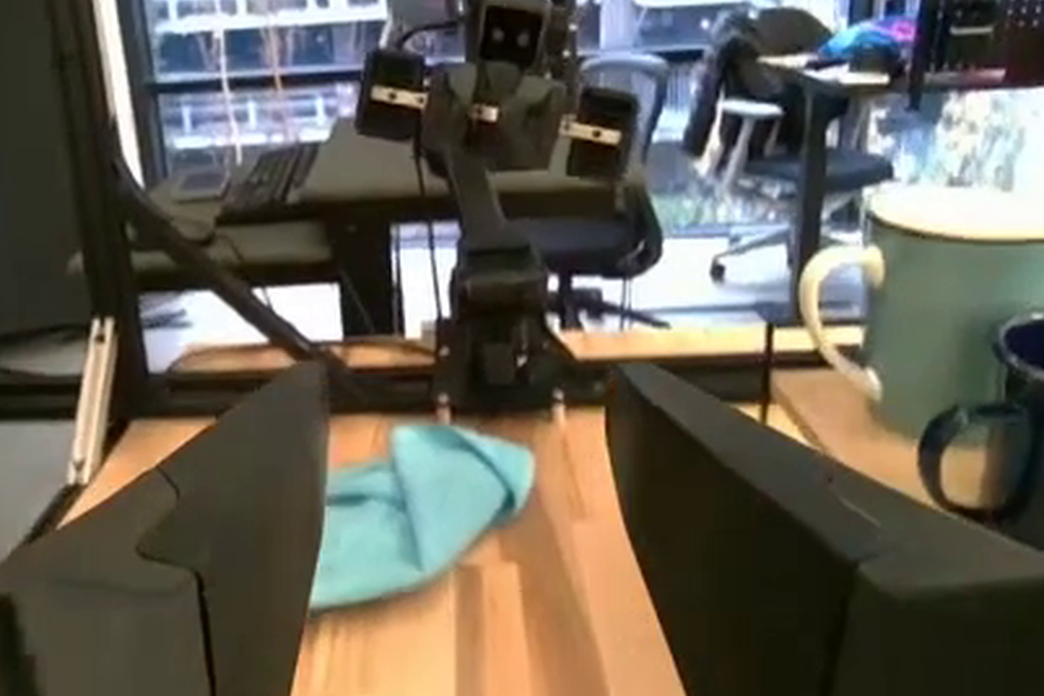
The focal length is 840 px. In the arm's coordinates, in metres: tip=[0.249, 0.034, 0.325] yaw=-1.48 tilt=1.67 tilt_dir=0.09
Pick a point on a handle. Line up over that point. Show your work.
Handle: pixel (834, 258)
Where the gripper would land: below the picture
Gap right in the picture ≈ 0.217 m
Gap up in the picture ≈ 0.331 m
Picture right, in the arm's axes = (cos(yaw), sin(yaw)) = (cos(-1.48), sin(-1.48)) = (0.091, -0.996)
Picture up, in the arm's axes = (-sin(yaw), cos(yaw)) = (0.996, 0.091)
Move = gap right × picture right + gap up × picture up = 0.217 × (0.091, -0.996) + 0.331 × (0.996, 0.091) = (0.349, -0.186) m
New position = tip + move = (0.249, 0.034) + (0.349, -0.186) = (0.598, -0.152) m
Length of the move = √(0.349² + (-0.186)²) = 0.395 m
Lined up before moving (within 0.02 m)? 0.395 ≥ 0.02, so no
